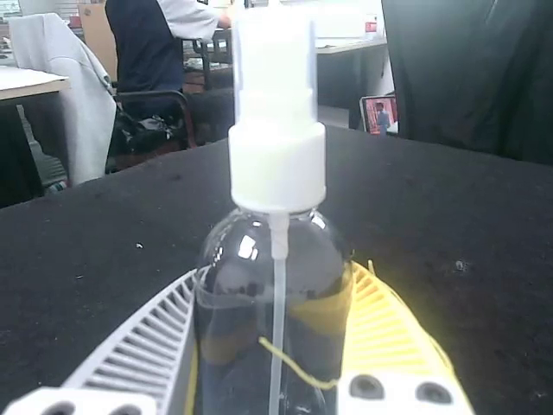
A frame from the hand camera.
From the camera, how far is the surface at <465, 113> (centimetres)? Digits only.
46.2
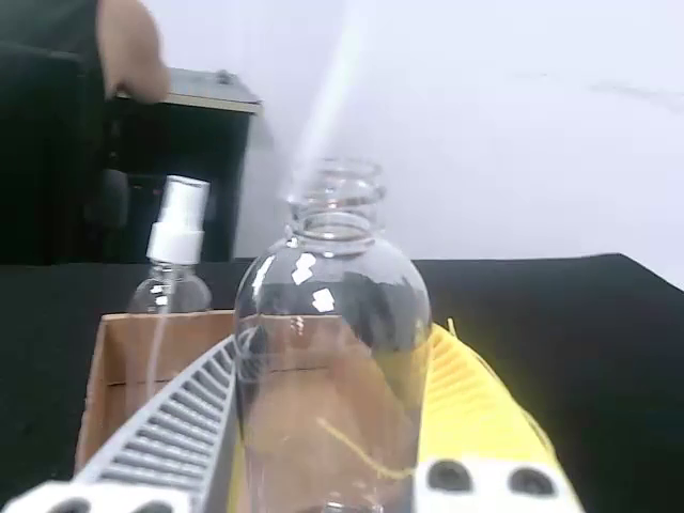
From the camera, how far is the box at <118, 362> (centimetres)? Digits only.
31.6
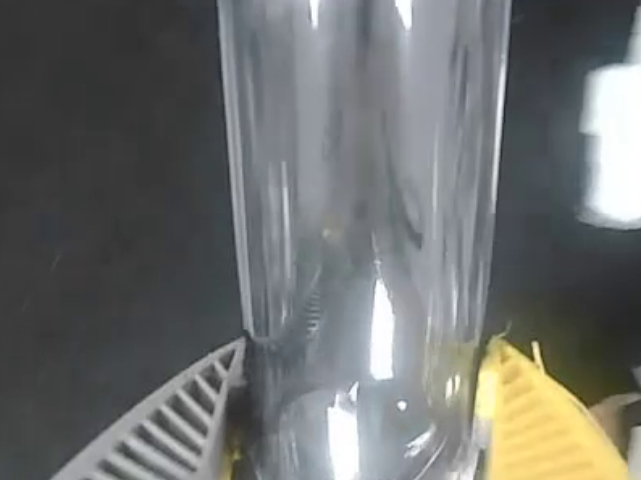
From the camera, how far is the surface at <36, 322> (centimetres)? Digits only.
24.9
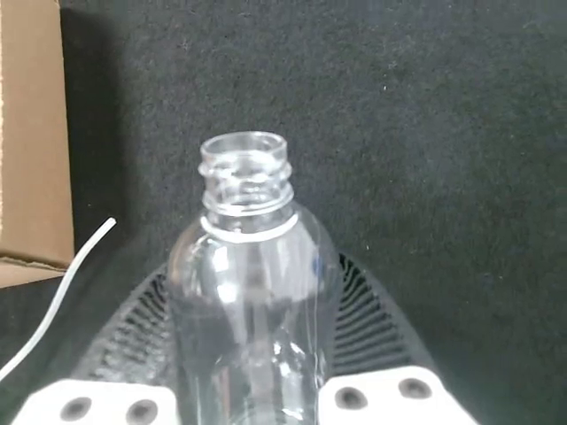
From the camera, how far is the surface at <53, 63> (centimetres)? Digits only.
19.1
